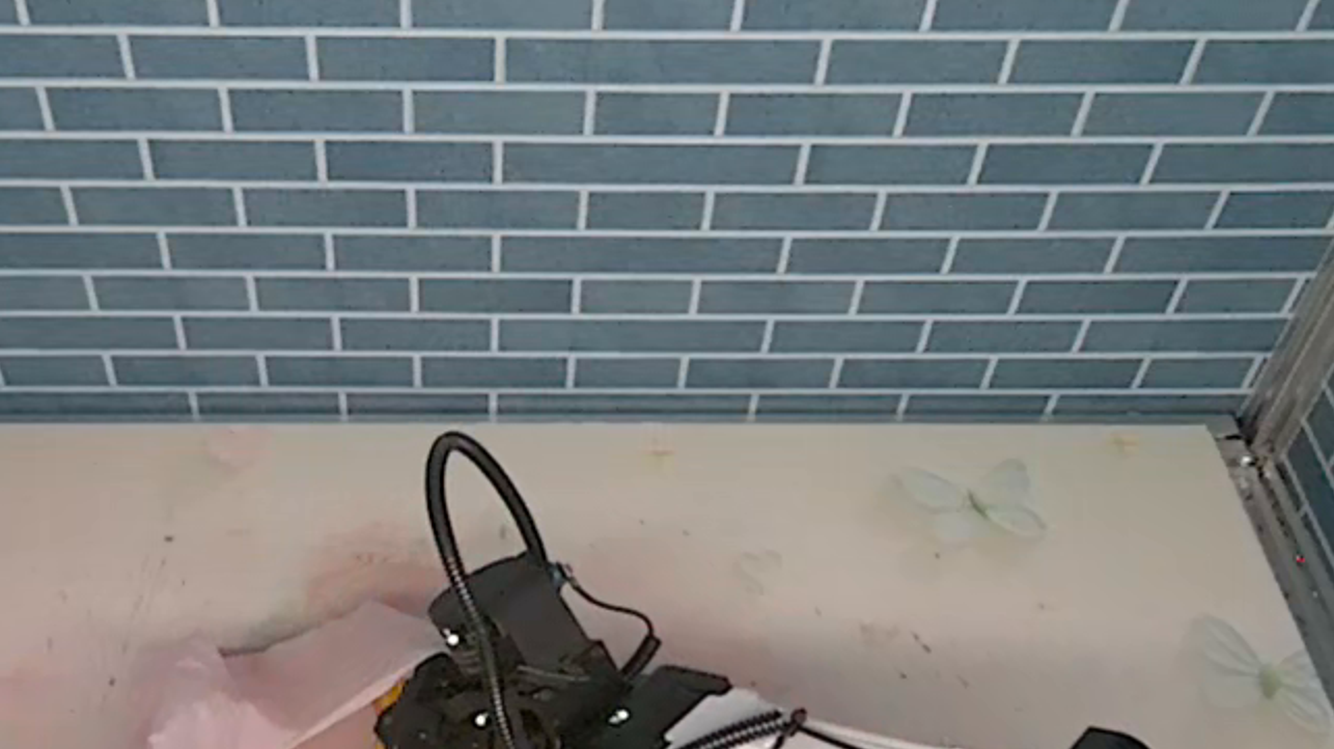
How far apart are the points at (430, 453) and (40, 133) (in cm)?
47.7
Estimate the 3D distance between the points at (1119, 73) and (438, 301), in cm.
50.3
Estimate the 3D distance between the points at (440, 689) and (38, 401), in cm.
56.8
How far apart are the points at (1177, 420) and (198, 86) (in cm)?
82.0
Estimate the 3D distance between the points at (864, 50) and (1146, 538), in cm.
45.5
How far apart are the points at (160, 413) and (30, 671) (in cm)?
29.0
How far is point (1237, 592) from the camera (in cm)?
115.7
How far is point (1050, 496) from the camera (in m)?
1.217
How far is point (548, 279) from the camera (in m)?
1.162
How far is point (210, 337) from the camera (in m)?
1.207
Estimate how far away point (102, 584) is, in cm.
113.6
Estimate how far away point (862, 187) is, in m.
1.100
